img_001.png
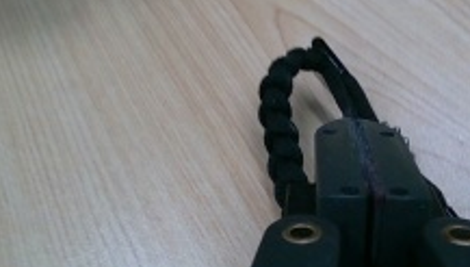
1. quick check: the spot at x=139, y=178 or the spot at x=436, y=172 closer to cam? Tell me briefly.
It looks like the spot at x=436, y=172 is nearer.
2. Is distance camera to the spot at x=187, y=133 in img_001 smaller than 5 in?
no
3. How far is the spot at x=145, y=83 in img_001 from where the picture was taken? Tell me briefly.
About 6.6 in from the camera.
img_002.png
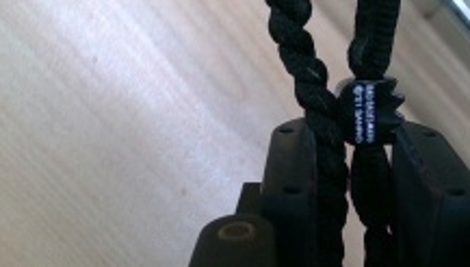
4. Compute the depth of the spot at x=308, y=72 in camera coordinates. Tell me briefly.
Depth: 3.4 in.
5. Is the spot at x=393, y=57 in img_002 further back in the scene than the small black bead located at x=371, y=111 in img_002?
yes
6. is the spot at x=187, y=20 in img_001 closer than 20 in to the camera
yes
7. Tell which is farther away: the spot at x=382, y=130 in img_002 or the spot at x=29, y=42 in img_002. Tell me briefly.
The spot at x=29, y=42 in img_002, by depth.
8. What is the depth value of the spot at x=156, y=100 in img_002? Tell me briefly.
It's roughly 6.8 in from the lens.
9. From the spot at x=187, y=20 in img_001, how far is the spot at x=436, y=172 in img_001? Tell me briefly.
Around 4.3 in, point to point.
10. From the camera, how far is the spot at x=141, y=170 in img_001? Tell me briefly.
Depth: 5.8 in.
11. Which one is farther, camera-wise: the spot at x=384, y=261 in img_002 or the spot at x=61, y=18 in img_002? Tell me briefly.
The spot at x=61, y=18 in img_002.
